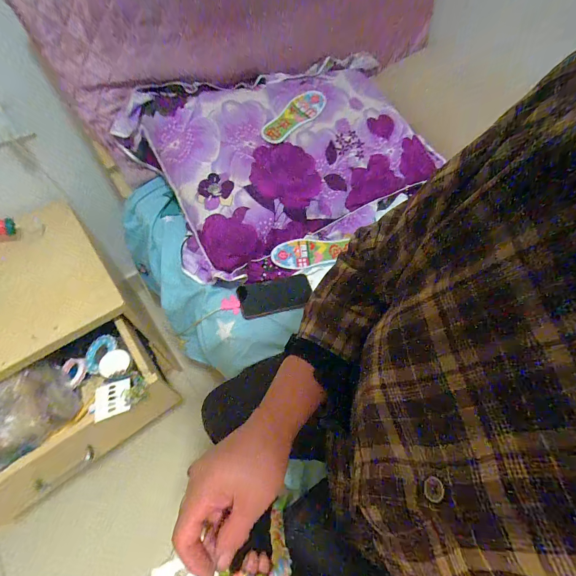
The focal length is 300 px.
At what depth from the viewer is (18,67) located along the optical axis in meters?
0.540

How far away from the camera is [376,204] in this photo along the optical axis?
78.3cm

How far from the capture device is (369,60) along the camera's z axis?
1014mm

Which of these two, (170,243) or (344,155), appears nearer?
(170,243)

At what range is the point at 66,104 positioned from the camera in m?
0.595

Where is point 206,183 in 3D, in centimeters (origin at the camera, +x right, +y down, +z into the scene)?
(-17.2, -22.0, 63.0)

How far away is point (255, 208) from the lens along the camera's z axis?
0.634 metres

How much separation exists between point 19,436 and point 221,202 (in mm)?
589

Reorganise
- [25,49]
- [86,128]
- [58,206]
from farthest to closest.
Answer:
[58,206] > [86,128] > [25,49]

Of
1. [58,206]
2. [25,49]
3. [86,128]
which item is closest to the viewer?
[25,49]

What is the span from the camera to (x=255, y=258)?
2.186ft

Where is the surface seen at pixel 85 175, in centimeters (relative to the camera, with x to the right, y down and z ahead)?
(-47.1, -26.1, 69.9)

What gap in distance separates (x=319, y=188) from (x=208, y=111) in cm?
29.3

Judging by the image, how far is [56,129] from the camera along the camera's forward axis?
0.624 m

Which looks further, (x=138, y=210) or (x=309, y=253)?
(x=138, y=210)

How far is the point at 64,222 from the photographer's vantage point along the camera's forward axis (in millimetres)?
729

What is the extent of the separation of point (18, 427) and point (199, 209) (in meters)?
0.539

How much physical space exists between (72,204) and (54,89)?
243mm

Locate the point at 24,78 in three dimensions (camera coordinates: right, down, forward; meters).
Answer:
(-0.485, -0.387, 0.553)

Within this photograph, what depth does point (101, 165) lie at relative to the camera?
0.693 metres

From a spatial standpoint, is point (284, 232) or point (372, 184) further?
point (372, 184)

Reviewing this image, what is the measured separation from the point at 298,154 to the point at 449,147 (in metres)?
0.482

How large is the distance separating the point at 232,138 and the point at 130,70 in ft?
0.781
